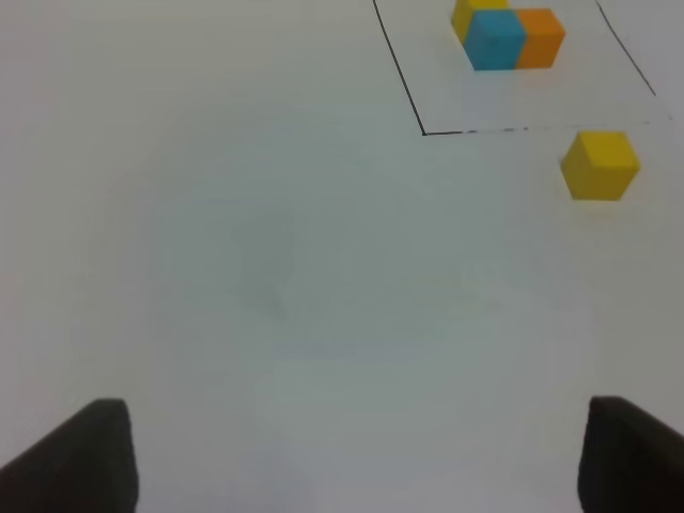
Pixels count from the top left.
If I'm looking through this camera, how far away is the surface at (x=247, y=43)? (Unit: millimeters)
594 mm
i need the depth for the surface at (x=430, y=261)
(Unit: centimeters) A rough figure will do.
46 cm
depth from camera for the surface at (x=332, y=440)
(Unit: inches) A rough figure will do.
15 in
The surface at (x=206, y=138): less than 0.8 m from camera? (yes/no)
yes
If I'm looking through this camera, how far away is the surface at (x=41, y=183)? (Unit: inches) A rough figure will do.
18 in
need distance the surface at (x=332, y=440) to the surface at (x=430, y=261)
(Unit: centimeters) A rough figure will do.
15 cm
